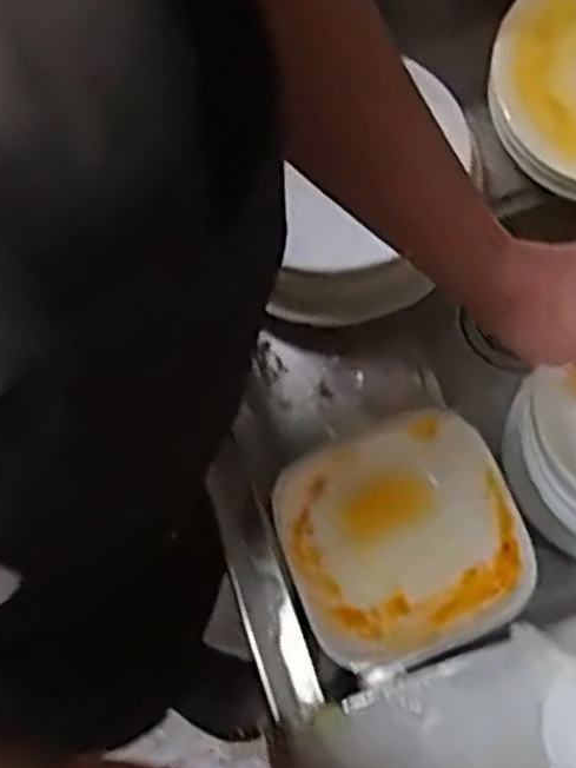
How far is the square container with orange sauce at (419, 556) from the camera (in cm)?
60.0
